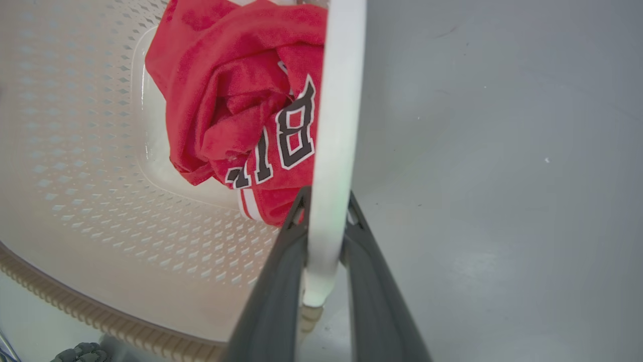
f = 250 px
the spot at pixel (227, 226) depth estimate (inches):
10.2
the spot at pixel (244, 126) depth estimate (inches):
7.3
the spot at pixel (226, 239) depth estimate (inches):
9.4
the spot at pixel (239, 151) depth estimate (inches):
7.5
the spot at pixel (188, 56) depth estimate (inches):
6.9
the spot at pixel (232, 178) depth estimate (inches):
8.3
